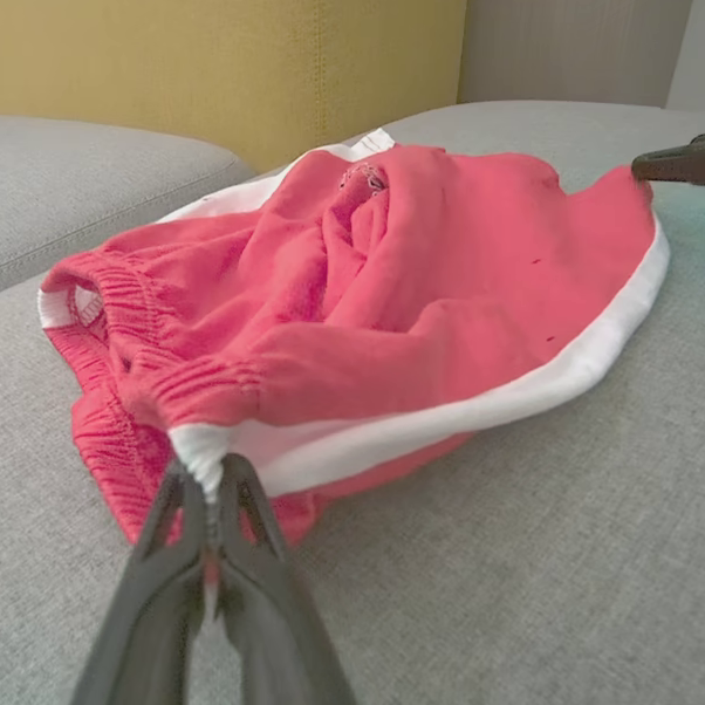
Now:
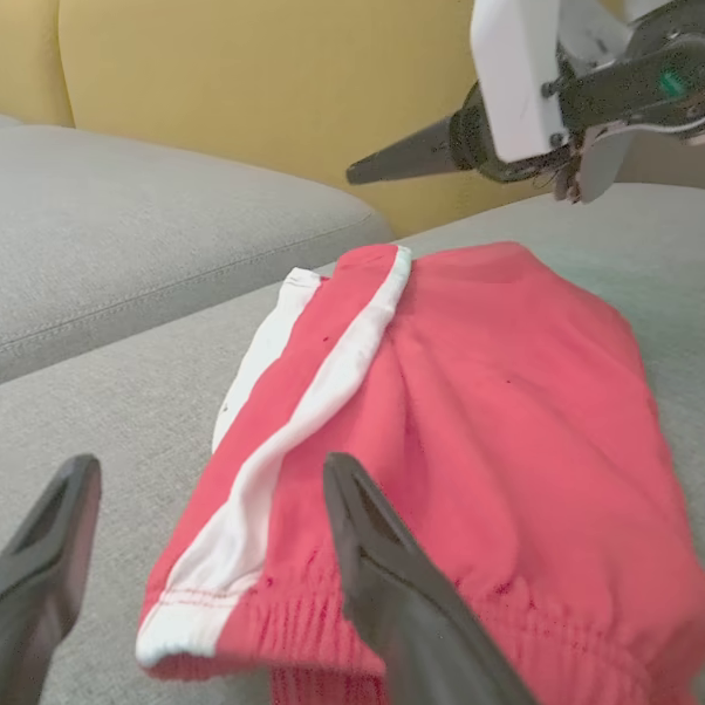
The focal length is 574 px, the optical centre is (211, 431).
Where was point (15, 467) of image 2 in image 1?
out of view
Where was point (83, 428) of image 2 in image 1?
out of view
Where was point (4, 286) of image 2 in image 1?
out of view
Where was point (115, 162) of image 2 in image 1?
out of view
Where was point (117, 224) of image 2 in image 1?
out of view
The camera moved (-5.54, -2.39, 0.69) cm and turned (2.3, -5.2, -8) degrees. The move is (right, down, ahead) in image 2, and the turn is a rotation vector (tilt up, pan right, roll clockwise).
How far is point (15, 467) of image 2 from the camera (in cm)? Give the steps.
Match in image 1: out of view, so can't triangulate
Estimated depth ~ 24.2 cm
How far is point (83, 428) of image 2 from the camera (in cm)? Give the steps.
Match in image 1: out of view, so can't triangulate
Estimated depth ~ 25.9 cm
